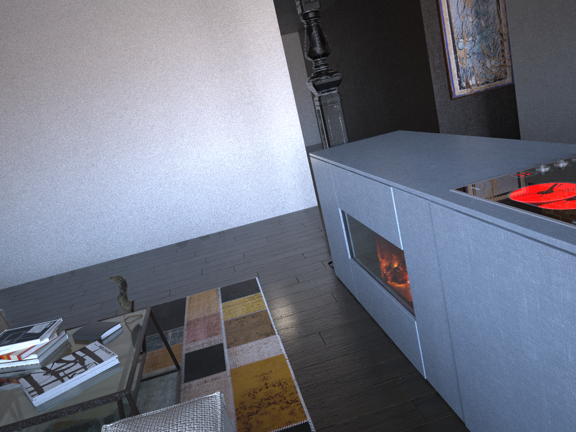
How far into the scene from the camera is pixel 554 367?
1.09m

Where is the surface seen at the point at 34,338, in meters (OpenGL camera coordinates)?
(-1.04, -0.49, -2.05)

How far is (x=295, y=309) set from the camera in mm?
2957

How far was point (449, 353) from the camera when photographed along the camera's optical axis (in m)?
1.69

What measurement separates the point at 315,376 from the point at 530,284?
1.33 metres

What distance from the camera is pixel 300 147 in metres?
5.25

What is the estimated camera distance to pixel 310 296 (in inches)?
122

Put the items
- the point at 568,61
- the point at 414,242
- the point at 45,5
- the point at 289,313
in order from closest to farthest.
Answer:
1. the point at 414,242
2. the point at 289,313
3. the point at 568,61
4. the point at 45,5

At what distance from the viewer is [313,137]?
441 inches

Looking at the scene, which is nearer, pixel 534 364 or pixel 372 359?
pixel 534 364

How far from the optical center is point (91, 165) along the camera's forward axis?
16.2 ft

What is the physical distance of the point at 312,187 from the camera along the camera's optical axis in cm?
536

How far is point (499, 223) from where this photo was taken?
115 cm

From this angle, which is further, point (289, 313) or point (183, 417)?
point (289, 313)

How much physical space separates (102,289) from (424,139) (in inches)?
117

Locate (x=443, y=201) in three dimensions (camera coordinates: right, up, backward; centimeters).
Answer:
(44, 5, -141)

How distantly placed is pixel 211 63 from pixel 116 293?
94.5 inches

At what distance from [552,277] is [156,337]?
246cm

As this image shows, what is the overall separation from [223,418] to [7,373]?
4.69 ft

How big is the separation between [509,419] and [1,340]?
6.47 ft

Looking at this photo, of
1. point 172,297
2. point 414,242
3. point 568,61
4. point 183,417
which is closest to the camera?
point 183,417

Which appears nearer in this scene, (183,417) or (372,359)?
(183,417)

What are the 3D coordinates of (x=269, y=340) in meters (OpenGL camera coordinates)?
(-0.10, -0.64, -2.64)
